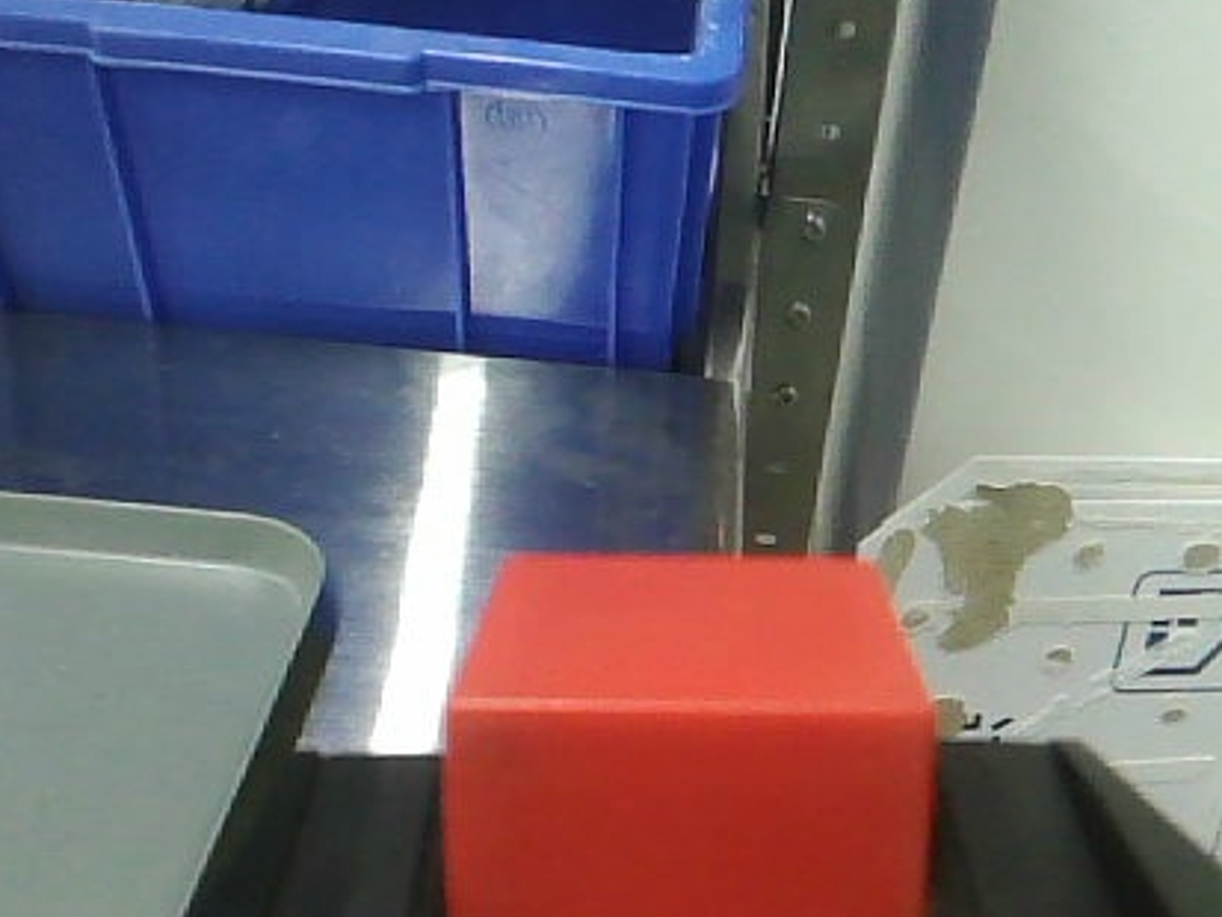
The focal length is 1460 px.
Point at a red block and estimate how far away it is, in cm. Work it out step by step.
Position in the image: (690, 764)
Edges: (444, 841), (926, 847)
Span in the image = sqrt((926 - 444)**2 + (847 - 841)**2) = 482 px
Actual span ~ 3.2 cm
Depth = focal length * actual span / span in the image = 1460 * 3.2 / 482 = 9.7 cm
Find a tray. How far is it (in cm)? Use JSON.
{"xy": [7, 693], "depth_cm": 42.2}
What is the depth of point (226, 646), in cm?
44.6
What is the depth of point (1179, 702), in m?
0.964
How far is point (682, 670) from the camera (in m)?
0.098
